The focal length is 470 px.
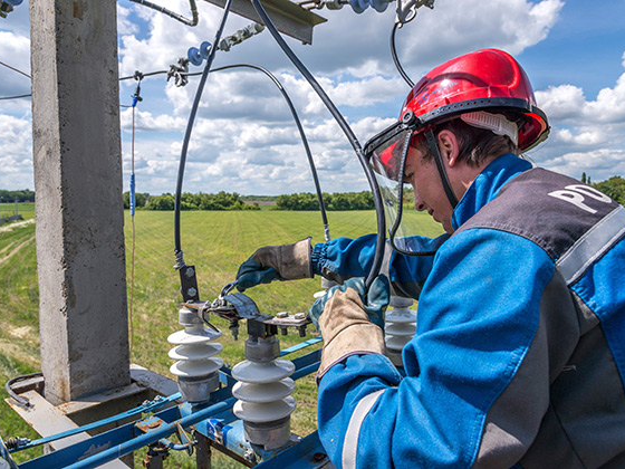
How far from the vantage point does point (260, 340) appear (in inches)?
66.3

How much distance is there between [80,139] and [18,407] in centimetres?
123

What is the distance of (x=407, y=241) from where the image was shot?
180cm

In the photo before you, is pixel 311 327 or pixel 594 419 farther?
pixel 311 327

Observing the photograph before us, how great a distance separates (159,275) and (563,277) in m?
11.8

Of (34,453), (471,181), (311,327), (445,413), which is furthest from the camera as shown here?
(311,327)

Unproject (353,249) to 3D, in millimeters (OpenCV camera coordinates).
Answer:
(201, 75, 2319)

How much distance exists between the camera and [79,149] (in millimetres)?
2147

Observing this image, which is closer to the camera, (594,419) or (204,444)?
(594,419)

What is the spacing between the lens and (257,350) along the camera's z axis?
66.0 inches

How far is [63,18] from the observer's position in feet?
6.83

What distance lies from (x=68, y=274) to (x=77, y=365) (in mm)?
431

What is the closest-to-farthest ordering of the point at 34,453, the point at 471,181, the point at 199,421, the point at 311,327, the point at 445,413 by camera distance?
the point at 445,413, the point at 471,181, the point at 199,421, the point at 34,453, the point at 311,327

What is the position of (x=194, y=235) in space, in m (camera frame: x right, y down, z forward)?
(-4.82, 0.03, 19.41)

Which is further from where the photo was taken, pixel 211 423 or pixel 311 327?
pixel 311 327

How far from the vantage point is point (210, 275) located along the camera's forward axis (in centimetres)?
1091

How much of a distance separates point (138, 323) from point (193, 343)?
5.96 m

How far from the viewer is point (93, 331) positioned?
2.24 metres

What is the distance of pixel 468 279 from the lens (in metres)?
0.90

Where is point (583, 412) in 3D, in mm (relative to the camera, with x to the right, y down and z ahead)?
(533, 351, 920)

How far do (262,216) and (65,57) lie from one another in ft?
80.1

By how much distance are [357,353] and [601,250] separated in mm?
595

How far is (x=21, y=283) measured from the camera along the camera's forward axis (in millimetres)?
11787
